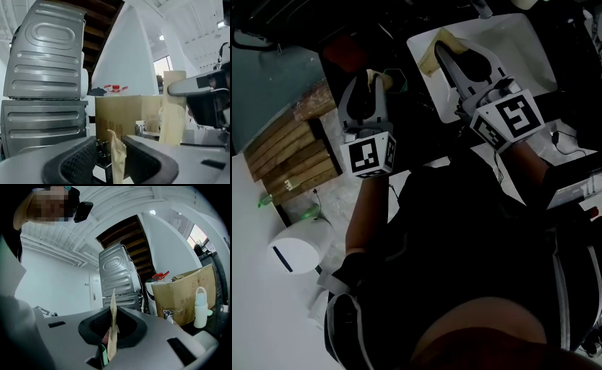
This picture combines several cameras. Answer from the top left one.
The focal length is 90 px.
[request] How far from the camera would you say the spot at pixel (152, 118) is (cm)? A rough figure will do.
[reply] 55 cm
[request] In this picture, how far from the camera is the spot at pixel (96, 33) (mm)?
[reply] 1508 mm
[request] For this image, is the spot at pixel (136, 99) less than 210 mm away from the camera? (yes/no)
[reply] No
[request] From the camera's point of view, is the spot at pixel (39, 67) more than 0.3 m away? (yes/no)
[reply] Yes
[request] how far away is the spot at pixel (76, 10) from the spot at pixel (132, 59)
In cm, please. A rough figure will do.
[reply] 93 cm
